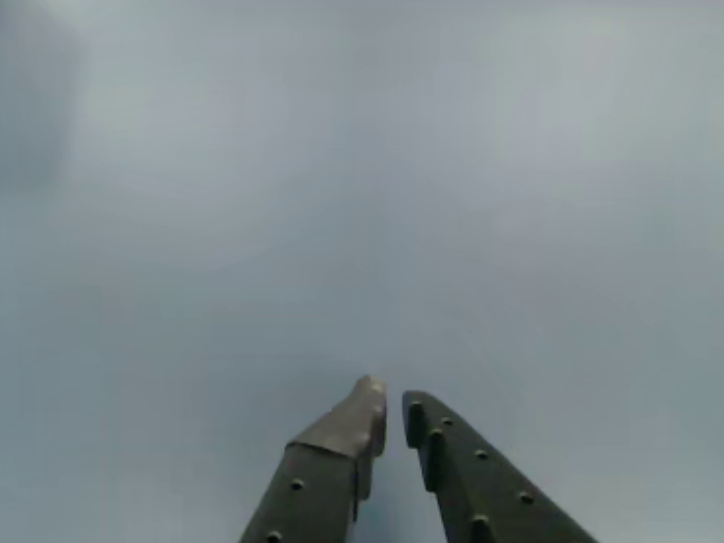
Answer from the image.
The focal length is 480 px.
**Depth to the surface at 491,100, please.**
0.187m

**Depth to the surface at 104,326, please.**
0.153m

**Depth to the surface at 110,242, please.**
0.163m

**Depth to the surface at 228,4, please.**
0.197m

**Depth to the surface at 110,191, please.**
0.169m

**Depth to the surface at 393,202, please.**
0.172m

